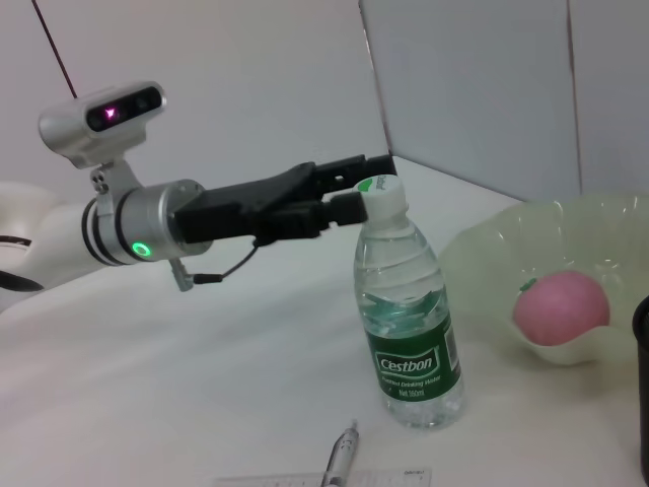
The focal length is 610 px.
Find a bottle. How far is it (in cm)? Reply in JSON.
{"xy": [411, 325], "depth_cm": 39.1}
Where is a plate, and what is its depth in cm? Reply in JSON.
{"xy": [487, 244], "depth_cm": 55.4}
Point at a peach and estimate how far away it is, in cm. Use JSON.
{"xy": [563, 304], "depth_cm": 43.3}
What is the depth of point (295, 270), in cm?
70.3
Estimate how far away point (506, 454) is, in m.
0.397
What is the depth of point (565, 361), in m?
0.434
